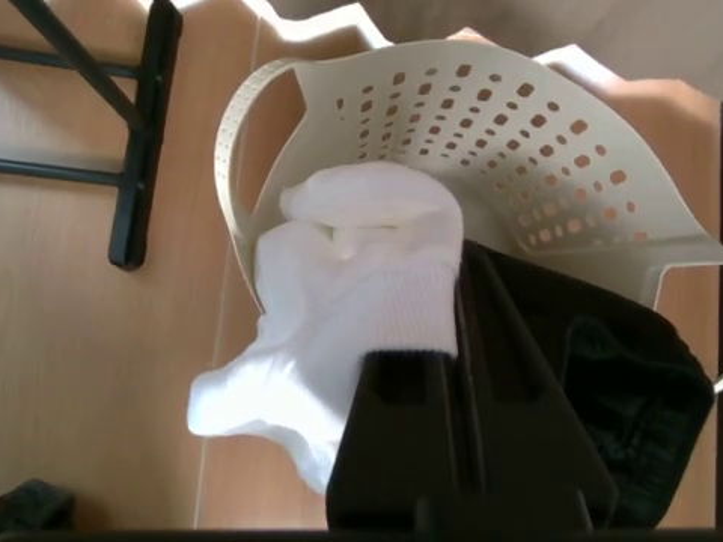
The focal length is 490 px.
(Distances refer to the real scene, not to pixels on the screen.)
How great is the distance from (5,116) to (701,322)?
1.146 metres

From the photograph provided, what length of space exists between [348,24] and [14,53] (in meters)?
0.494

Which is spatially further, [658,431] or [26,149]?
[26,149]

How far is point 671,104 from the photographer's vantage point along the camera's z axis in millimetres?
838

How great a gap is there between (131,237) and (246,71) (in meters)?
0.310

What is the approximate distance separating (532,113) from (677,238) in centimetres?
20.8

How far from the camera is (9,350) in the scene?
0.714 metres

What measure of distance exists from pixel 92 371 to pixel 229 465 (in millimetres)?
234

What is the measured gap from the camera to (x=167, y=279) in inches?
29.25

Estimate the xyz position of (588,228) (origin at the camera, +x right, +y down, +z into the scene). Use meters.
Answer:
(0.286, -0.054, 0.595)

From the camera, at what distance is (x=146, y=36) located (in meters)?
0.758

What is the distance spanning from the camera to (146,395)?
72.2 centimetres

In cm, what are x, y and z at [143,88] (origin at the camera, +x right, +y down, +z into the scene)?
(-31.4, -26.7, 74.2)

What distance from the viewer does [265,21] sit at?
2.632 feet

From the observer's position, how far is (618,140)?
49.9 centimetres

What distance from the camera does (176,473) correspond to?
2.337ft

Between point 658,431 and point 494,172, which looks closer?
point 658,431

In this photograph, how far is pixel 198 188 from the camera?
76.2cm

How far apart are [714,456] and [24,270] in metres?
1.120

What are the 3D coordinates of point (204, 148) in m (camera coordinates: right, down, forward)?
(-0.236, -0.186, 0.769)
